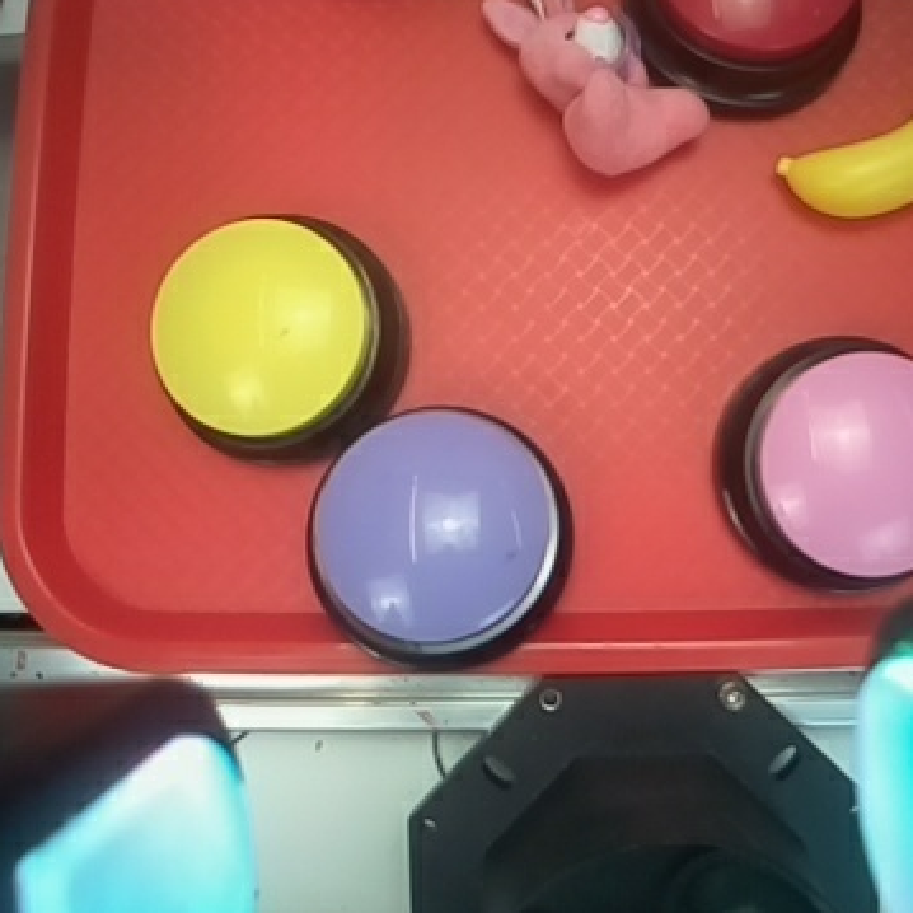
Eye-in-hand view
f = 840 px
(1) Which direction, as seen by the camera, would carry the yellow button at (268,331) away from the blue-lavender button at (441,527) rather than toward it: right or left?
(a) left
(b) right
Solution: a
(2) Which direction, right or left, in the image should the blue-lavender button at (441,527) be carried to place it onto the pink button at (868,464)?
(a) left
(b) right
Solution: b
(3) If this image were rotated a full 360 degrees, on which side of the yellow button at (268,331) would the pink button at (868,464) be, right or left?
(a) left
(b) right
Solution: b
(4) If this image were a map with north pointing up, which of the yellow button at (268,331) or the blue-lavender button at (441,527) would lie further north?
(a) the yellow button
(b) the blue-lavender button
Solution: a
